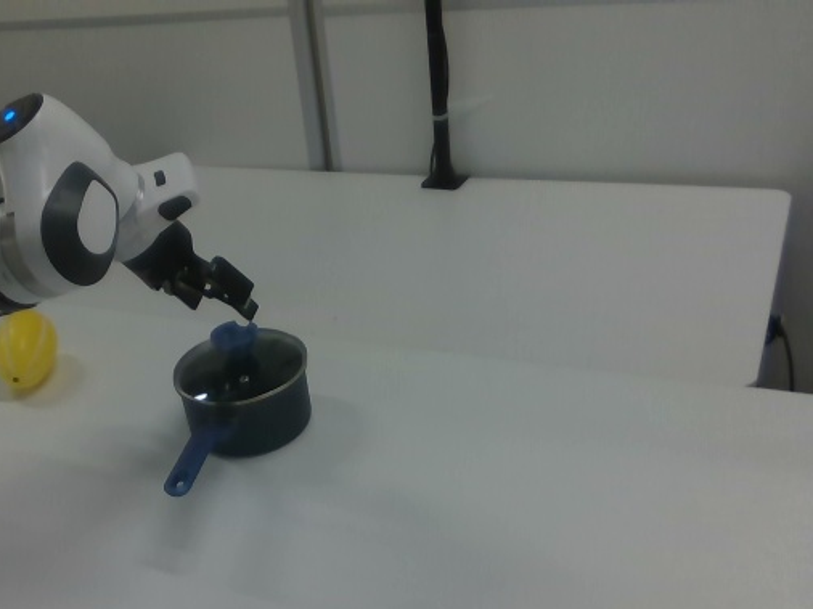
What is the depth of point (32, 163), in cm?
86.2
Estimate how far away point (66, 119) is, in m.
0.890
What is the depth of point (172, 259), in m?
1.019
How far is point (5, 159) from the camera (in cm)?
86.6
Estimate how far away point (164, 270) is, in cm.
102.3
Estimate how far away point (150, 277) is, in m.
1.030
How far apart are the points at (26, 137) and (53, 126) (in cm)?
2.9
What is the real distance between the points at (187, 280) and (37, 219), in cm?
24.0
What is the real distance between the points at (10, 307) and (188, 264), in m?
0.202
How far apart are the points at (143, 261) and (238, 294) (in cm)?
10.9
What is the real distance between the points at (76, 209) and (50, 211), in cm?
2.2
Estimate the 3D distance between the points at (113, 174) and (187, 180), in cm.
7.3
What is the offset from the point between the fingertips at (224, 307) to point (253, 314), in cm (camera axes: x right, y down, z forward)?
3.6, 1.1, -4.3
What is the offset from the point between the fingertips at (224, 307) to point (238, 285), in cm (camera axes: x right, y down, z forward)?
2.1, -1.9, -7.3
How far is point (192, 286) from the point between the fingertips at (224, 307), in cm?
8.7
